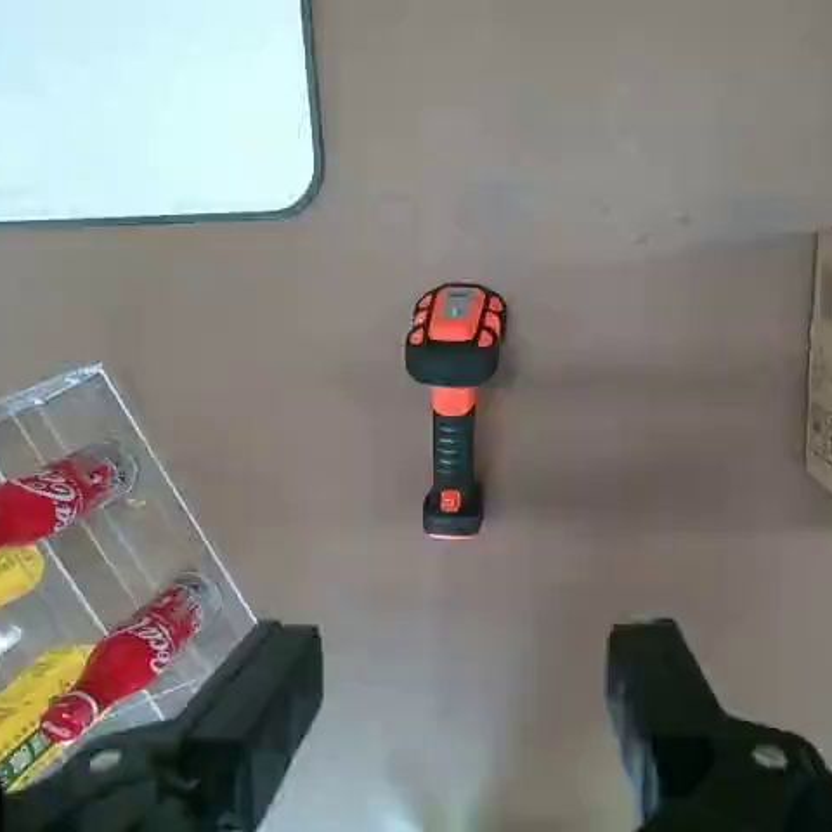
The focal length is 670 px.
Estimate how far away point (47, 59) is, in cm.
52.5
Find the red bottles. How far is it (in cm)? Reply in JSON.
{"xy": [139, 654], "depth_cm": 51.0}
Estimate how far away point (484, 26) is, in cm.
50.7
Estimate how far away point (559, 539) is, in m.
0.601
